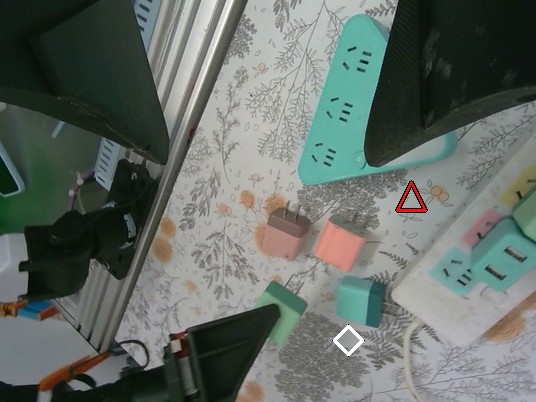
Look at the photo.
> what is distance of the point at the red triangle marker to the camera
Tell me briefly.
About 30.7 cm from the camera.
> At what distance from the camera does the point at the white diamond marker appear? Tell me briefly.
It's about 37.7 cm away.
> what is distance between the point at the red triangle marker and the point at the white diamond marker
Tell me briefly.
I'd say 18.5 cm.
